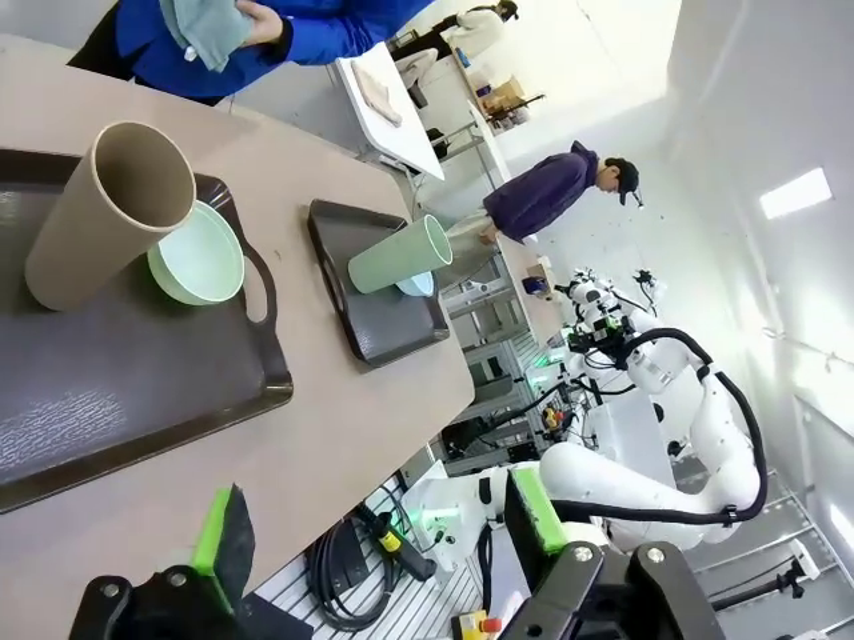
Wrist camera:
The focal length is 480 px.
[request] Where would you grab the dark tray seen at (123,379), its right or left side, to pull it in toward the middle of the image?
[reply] right
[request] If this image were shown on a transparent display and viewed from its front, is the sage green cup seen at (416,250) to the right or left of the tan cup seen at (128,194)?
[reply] right
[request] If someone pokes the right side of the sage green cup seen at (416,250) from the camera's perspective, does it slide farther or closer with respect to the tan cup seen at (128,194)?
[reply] closer
